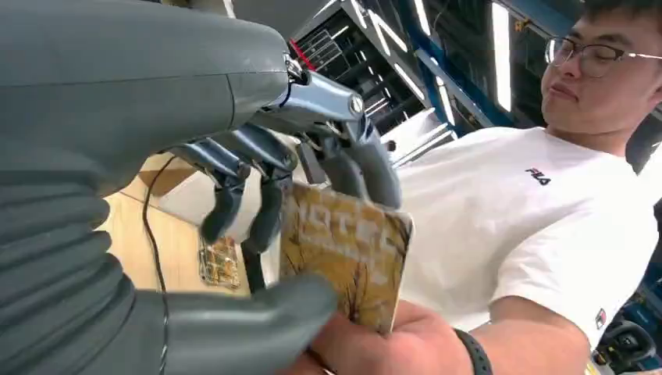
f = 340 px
Pixel (196, 248) sits 57 cm from the camera.
